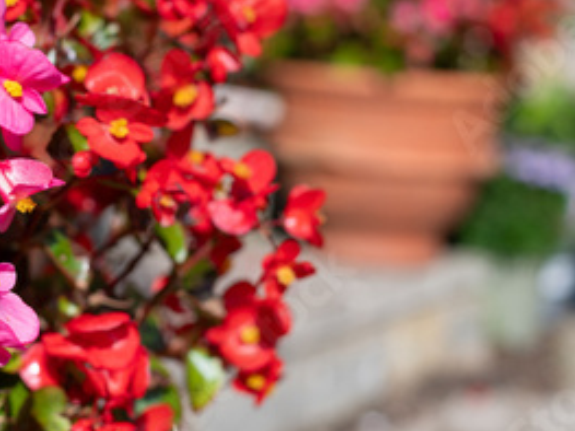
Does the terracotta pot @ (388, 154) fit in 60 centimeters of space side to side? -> Yes.
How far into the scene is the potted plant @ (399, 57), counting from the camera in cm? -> 225 centimeters.
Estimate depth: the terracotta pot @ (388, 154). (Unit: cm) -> 226 centimeters.
